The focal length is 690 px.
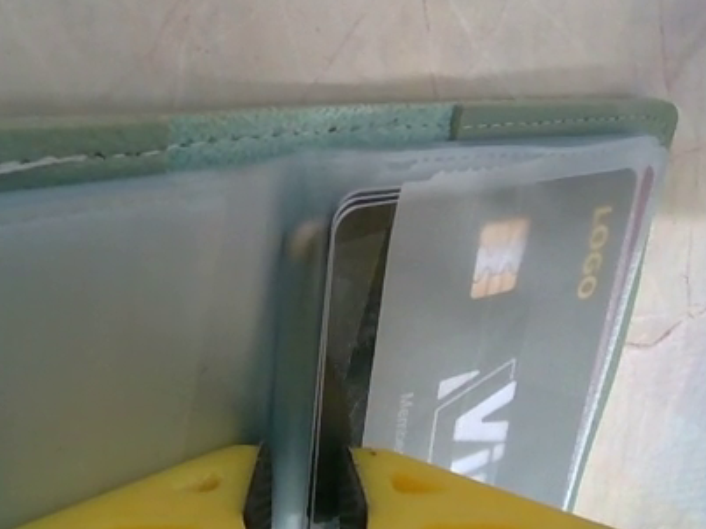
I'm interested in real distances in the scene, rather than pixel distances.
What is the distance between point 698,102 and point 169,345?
0.121 m

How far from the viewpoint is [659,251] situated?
6.16 inches

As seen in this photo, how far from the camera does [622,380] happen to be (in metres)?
0.170

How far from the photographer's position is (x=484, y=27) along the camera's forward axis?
9.4 centimetres

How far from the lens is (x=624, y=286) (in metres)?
0.119

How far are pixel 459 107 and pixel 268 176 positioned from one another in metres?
0.033

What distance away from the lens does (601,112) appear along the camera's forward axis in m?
0.117

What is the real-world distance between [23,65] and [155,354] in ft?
0.107

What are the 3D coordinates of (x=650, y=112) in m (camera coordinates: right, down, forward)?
(0.054, -0.028, 0.128)

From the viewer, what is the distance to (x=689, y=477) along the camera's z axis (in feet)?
0.773

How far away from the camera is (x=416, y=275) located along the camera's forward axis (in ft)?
0.283

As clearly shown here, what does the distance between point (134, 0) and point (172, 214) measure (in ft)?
0.069

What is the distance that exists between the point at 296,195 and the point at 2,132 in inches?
1.21

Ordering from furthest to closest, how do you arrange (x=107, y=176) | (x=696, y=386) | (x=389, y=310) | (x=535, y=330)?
(x=696, y=386) > (x=535, y=330) > (x=389, y=310) > (x=107, y=176)

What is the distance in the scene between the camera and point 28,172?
60 millimetres

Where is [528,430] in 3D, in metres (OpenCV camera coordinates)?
(0.028, 0.027, 0.116)

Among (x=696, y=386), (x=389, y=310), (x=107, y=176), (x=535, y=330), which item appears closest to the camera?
(x=107, y=176)

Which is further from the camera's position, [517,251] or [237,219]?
[517,251]

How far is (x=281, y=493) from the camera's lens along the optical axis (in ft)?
0.292

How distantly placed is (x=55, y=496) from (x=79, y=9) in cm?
5.1

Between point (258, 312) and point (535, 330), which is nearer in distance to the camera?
point (258, 312)

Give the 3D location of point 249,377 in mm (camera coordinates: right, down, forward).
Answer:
(-13, 14, 83)
